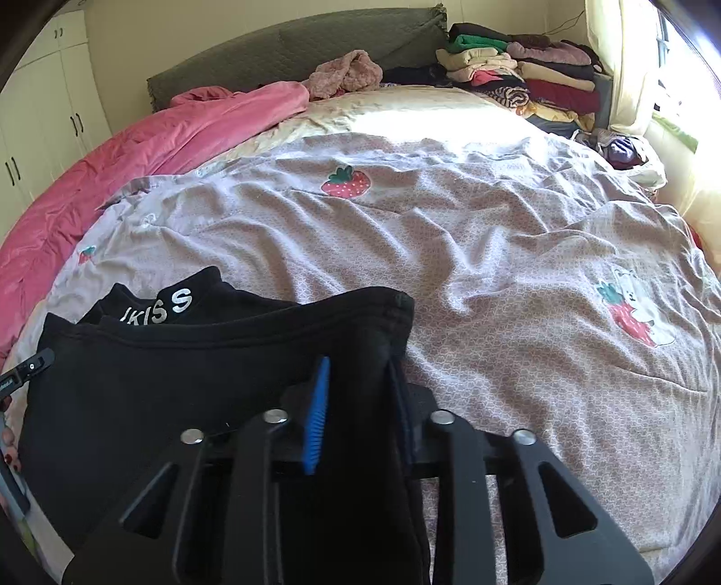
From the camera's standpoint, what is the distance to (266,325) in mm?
140

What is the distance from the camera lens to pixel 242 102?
2.221 ft

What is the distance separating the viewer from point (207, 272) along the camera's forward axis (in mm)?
196

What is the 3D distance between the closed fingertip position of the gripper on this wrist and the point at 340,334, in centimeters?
2.1

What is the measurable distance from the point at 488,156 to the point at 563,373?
31.9 centimetres

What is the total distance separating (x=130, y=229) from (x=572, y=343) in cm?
53.2

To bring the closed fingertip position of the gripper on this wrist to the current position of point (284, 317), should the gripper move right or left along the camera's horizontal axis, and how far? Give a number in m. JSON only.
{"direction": "left", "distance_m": 0.039}

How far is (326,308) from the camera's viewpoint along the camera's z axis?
0.14 metres

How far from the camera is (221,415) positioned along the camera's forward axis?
122mm

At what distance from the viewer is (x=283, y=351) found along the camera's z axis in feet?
0.44

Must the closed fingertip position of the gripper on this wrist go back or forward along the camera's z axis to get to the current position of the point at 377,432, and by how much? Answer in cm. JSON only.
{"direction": "back", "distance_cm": 2.9}

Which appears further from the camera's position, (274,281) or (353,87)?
(353,87)

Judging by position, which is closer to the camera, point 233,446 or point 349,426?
point 233,446

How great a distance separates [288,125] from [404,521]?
2.952 feet

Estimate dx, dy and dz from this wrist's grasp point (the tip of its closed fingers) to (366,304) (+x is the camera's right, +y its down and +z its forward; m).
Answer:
(0.003, -0.033, 0.003)

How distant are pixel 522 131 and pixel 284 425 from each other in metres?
0.63

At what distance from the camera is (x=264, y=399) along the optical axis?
4.90 inches

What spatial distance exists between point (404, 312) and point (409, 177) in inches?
7.04

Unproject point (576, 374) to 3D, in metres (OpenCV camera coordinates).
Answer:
(0.122, 0.043, 0.115)

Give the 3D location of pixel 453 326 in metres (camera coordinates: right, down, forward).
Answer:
(0.054, 0.017, 0.150)

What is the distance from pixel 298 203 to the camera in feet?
0.90

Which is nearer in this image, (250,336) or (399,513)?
(399,513)

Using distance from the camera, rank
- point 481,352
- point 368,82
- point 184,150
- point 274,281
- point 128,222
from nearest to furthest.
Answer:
point 481,352
point 274,281
point 128,222
point 184,150
point 368,82

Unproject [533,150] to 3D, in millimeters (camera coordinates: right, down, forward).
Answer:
(273, -228, 323)

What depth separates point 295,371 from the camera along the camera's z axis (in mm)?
129

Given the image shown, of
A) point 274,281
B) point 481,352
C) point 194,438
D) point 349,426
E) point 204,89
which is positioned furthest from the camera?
point 204,89

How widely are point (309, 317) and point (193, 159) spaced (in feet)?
2.38
